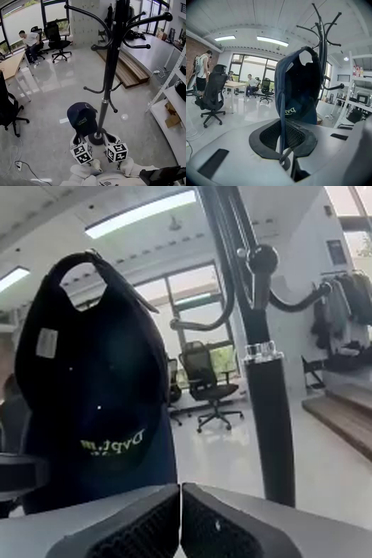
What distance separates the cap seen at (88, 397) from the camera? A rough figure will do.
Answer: approx. 0.19 meters
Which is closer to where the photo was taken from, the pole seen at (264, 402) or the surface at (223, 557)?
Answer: the surface at (223, 557)
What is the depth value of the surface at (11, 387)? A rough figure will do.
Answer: approx. 0.96 meters
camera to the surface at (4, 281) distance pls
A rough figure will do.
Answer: approx. 2.12 meters
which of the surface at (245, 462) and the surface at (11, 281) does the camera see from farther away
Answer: the surface at (11, 281)
